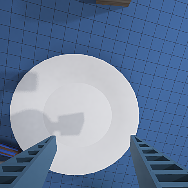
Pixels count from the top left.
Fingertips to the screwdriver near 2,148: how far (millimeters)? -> Approximately 217 mm.
